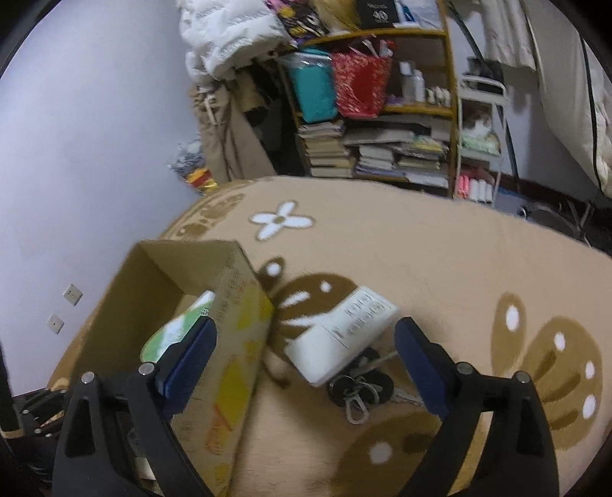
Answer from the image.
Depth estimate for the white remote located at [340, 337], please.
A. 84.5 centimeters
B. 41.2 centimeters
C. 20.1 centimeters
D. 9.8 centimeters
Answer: C.
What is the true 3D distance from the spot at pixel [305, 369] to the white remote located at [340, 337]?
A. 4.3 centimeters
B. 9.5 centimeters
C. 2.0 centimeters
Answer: A.
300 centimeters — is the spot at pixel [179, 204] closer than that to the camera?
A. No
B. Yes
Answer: B.
